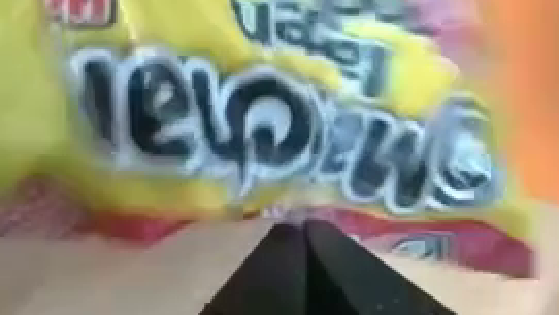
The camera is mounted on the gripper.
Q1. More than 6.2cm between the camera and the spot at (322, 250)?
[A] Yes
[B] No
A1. [A] Yes

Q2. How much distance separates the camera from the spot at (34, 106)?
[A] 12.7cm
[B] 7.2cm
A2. [A] 12.7cm

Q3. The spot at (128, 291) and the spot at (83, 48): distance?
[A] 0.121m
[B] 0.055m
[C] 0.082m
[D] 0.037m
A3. [B] 0.055m

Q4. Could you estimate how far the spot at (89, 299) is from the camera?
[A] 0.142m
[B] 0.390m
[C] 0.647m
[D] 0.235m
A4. [A] 0.142m

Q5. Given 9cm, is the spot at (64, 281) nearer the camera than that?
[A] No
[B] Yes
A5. [A] No

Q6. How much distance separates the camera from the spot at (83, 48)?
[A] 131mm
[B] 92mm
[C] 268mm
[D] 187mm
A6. [A] 131mm

